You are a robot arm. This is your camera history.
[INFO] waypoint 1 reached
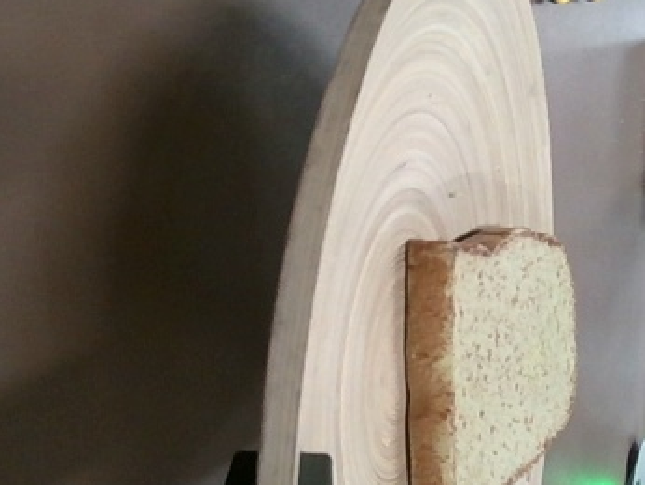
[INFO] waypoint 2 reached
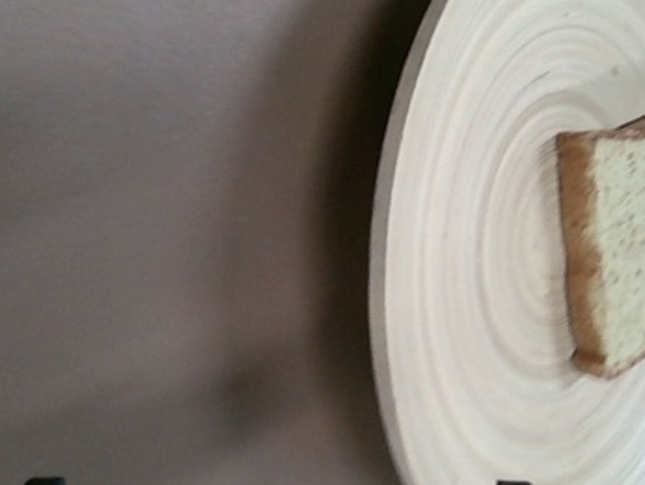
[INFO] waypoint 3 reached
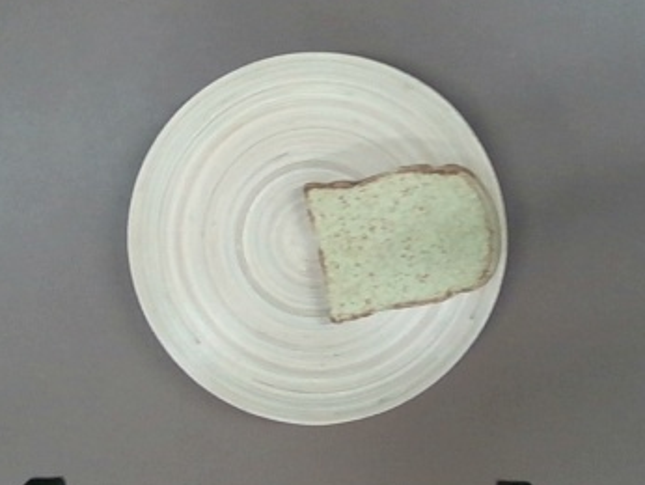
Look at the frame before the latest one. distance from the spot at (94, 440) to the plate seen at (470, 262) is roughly 15.8 centimetres
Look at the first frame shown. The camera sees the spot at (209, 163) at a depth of 25.5 centimetres.
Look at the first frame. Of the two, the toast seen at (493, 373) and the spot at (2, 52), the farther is the toast seen at (493, 373).
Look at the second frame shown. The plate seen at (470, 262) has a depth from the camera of 28.8 centimetres.
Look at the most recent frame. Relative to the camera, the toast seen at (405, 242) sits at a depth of 57.9 centimetres.
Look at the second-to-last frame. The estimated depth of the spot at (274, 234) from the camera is 23.9 centimetres.
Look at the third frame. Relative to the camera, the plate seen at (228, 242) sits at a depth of 60.7 centimetres.
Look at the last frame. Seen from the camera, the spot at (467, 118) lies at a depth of 60.8 centimetres.
